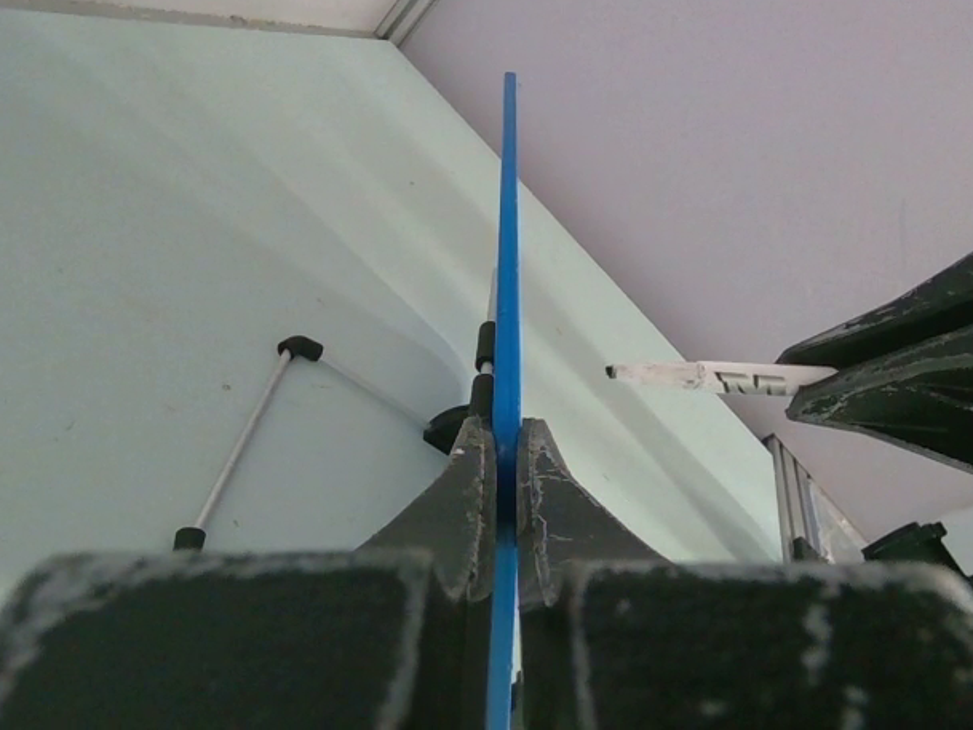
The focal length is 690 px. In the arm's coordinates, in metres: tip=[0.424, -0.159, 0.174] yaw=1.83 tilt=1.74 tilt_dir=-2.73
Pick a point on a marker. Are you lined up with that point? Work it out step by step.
Marker: pixel (700, 377)
Spot straight below the gripper: (168, 721)
Gap right in the picture ≈ 0.068 m
Gap up in the picture ≈ 0.062 m
Picture right, in the arm's axes = (cos(yaw), sin(yaw)) = (cos(1.83), sin(1.83)) = (-0.256, 0.967)
Picture up, in the arm's axes = (-sin(yaw), cos(yaw)) = (-0.967, -0.256)
Move = gap right · picture right + gap up · picture up = 0.068 · (-0.256, 0.967) + 0.062 · (-0.967, -0.256) = (-0.077, 0.050) m
Target = tip + move = (0.424, -0.159) + (-0.077, 0.050) = (0.347, -0.109) m
Distance to move = √((-0.077)² + 0.050²) = 0.092 m
Lined up (within 0.02 m)? 0.092 ≥ 0.02, so no
